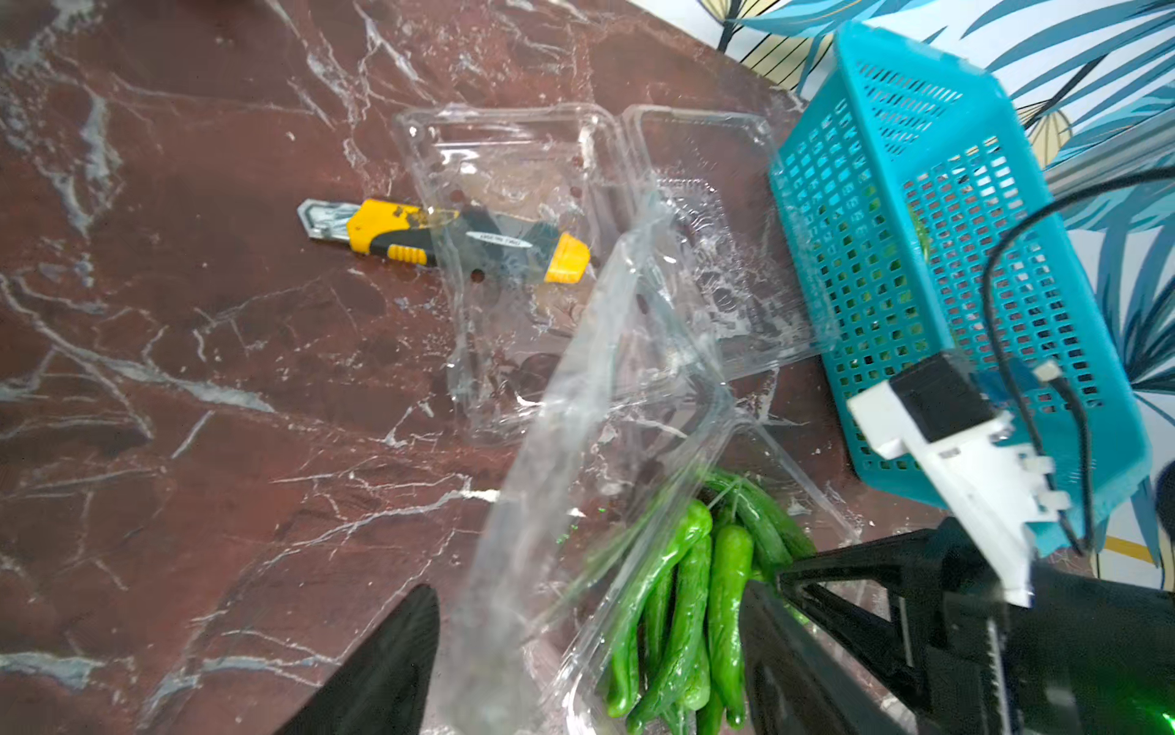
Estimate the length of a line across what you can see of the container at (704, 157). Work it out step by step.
Physical span ~ 22.4 cm
Opposite edges: (689, 110), (774, 367)
Span in pixels = sqrt((774 - 689)**2 + (367 - 110)**2) = 271 px
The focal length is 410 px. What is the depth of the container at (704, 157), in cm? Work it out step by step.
Depth = focal length * physical span / span in pixels = 410 * 22.4 / 271 = 33.9 cm
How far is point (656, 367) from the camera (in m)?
0.288
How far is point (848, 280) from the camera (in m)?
0.318
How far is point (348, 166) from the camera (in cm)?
23.6
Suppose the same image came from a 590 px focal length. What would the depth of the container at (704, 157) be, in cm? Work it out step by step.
Depth = focal length * physical span / span in pixels = 590 * 22.4 / 271 = 48.8 cm
